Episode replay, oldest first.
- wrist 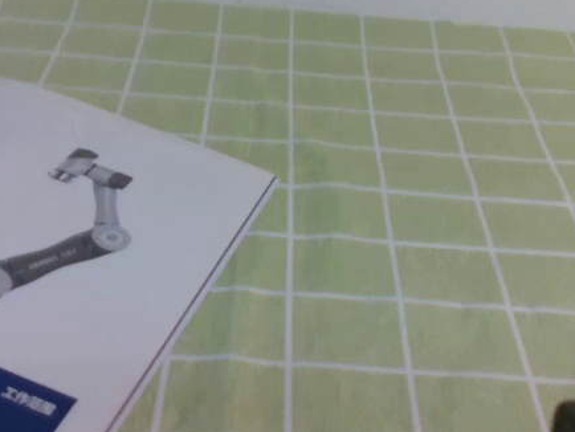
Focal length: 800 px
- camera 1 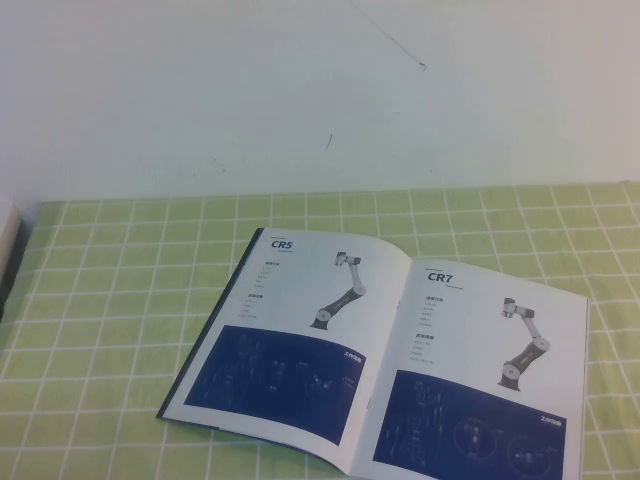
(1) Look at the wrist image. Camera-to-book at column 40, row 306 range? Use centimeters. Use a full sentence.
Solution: The image puts the book at column 40, row 306 at a depth of 32.3 centimetres.
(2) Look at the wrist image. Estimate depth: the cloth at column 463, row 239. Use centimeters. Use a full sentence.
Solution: The camera's distance to the cloth at column 463, row 239 comes out to 38.5 centimetres.
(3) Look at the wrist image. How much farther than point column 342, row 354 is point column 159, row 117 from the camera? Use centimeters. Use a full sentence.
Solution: Measured from the camera, point column 159, row 117 sits behind point column 342, row 354 by 12.4 centimetres.
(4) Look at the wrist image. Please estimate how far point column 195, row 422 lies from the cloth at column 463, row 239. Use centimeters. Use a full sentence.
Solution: Point column 195, row 422 and the cloth at column 463, row 239 sit about 16.4 centimetres from each other.
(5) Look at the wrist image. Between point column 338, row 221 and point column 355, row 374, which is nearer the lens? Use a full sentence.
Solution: Of point column 355, row 374 and point column 338, row 221, the lower depth value goes to point column 355, row 374.
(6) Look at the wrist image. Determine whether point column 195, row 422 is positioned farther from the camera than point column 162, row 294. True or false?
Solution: false
